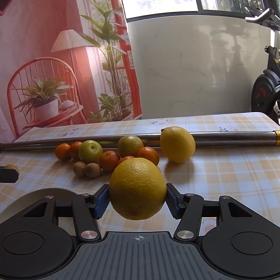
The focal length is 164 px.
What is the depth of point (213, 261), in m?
0.040
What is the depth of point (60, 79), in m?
0.755
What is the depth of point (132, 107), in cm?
121.0
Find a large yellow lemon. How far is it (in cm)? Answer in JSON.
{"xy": [137, 188], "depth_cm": 11.2}
